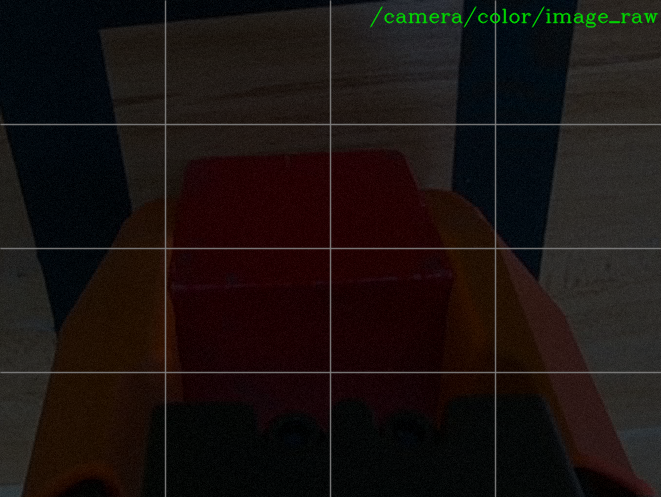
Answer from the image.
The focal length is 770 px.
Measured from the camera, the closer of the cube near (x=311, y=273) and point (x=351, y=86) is the cube near (x=311, y=273).
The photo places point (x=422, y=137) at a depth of 0.144m.
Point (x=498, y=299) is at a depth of 0.107m.
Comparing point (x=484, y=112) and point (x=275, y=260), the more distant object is point (x=484, y=112).
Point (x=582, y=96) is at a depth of 0.144m.
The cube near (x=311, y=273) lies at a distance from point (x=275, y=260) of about 0.006m.
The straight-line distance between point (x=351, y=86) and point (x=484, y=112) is 0.026m.
